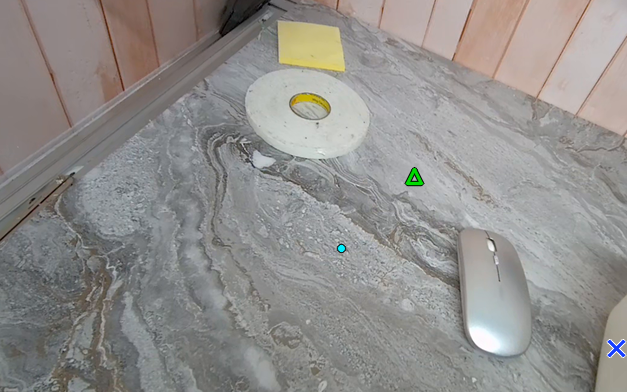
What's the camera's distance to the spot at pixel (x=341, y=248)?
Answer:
0.332 m.
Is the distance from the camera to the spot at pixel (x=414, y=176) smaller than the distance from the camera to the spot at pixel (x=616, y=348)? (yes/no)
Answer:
No.
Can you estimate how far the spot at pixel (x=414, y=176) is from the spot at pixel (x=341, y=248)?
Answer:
0.114 m.
